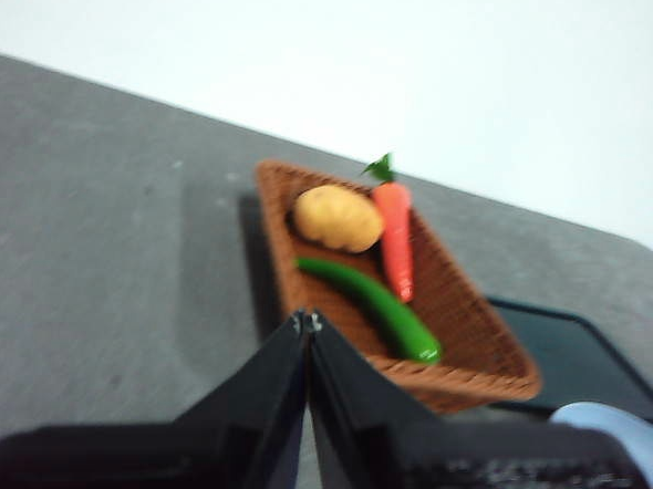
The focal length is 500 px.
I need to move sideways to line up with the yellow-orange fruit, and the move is 0.030 m to the right.
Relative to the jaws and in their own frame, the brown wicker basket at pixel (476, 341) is 0.140 m to the right, 0.164 m down and 0.241 m forward.
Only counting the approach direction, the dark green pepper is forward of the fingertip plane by 0.266 m.
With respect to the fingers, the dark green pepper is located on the right.
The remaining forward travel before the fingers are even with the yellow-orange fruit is 0.347 m.
